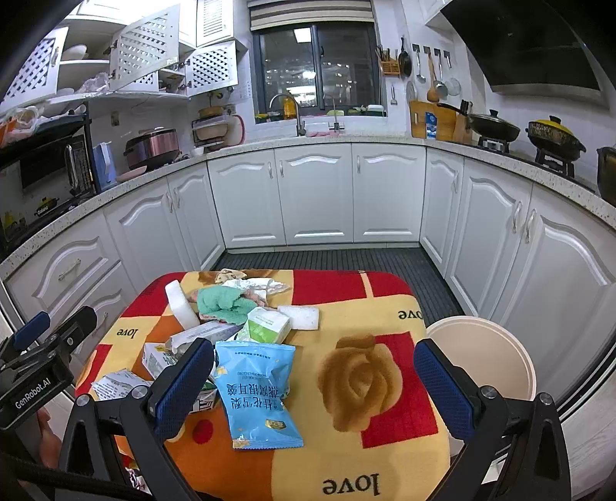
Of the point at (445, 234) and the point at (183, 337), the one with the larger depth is the point at (445, 234).
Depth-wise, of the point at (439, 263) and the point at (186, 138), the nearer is the point at (439, 263).
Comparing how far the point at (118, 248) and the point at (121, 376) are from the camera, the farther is the point at (118, 248).
